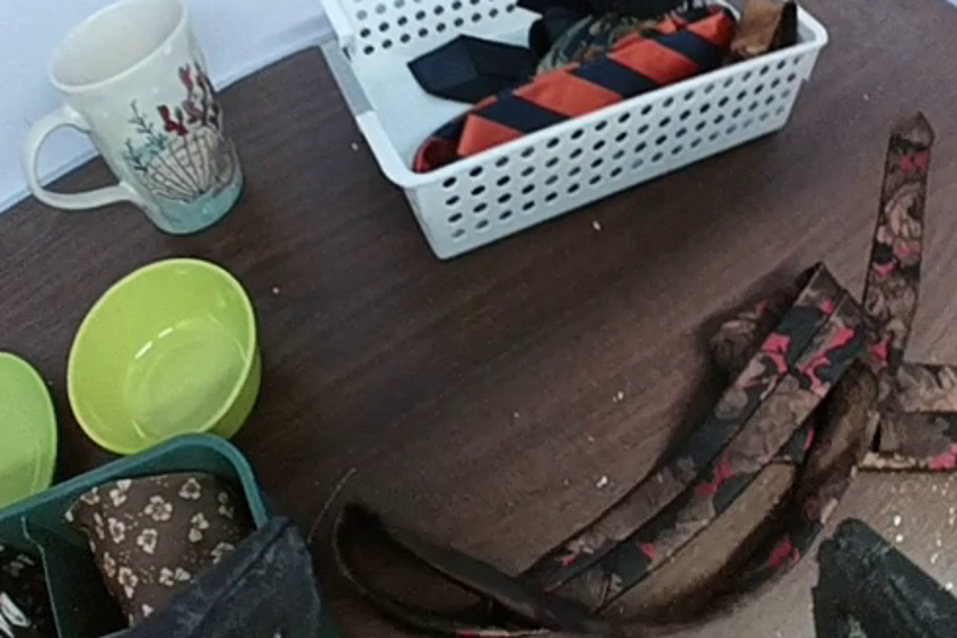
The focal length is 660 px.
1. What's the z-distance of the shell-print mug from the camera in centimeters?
about 29.6 centimeters
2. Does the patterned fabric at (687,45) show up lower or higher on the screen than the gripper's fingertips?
higher
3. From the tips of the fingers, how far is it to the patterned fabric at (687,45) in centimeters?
about 36.8 centimeters
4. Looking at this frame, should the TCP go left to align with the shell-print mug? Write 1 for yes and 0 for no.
1
